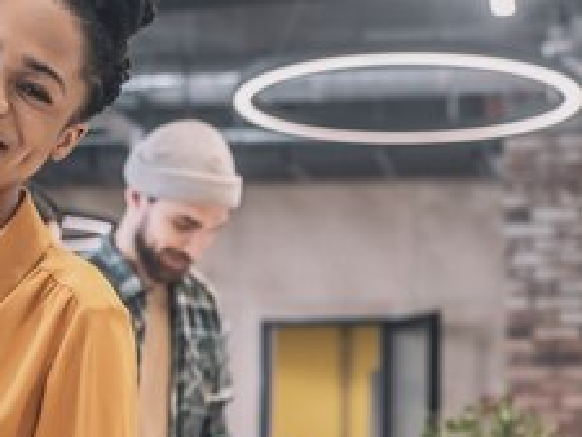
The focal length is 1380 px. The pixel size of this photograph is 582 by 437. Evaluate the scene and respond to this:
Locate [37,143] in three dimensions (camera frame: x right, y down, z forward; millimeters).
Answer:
(-254, -76, 1378)

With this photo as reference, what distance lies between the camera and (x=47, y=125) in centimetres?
138

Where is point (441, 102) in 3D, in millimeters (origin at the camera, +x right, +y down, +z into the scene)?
(1039, -808, 9957)

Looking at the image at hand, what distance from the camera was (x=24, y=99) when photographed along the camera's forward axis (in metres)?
1.36

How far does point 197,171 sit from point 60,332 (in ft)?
5.81

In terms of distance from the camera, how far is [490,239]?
11.0m

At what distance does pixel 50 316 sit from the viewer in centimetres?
126

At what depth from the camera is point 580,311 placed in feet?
30.6

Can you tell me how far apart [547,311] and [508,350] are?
0.36 meters

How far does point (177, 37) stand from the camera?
9487mm

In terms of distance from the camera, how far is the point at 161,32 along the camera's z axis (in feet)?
30.7

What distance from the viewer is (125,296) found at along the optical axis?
108 inches

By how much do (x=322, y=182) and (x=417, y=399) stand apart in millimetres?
1934

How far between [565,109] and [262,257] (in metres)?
7.47

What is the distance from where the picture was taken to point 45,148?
4.59ft

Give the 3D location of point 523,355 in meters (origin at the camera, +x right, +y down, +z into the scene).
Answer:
(1.53, 0.91, 9.31)

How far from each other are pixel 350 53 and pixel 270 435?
770cm

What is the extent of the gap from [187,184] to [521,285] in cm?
664
